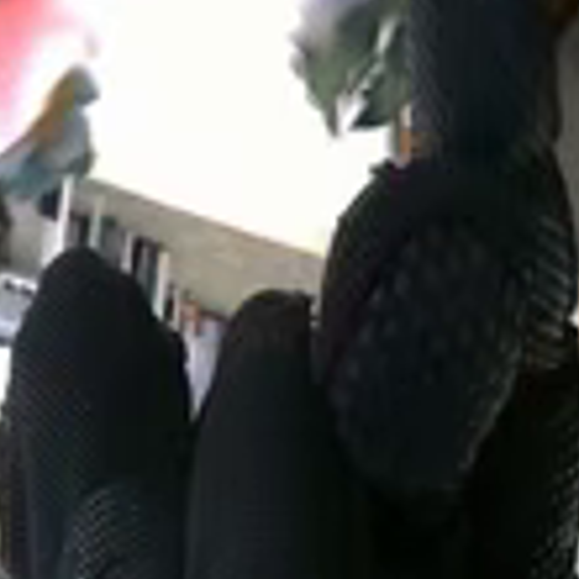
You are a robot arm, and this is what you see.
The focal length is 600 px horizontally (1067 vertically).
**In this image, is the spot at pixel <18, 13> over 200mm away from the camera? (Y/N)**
N

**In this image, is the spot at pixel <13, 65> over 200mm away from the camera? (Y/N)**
N

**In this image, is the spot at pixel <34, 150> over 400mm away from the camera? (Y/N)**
N

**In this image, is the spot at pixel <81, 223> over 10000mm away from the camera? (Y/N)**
N

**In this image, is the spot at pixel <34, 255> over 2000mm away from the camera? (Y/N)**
Y

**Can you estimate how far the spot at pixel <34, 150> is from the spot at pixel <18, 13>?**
approximately 5.1cm

